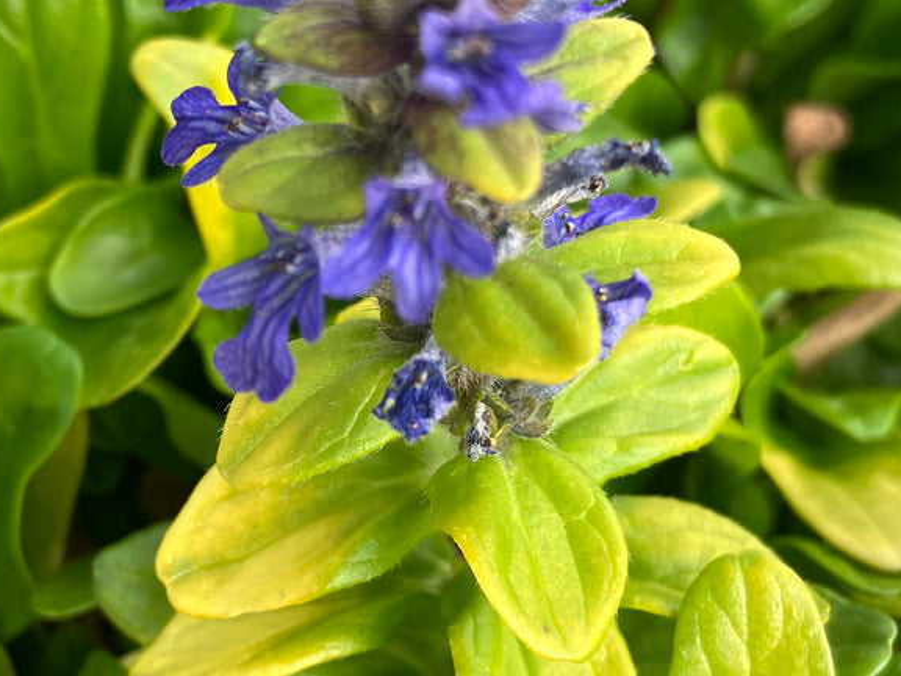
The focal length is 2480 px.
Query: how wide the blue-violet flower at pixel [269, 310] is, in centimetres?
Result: 0.9 centimetres.
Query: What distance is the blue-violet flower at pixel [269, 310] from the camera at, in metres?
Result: 0.171 metres.
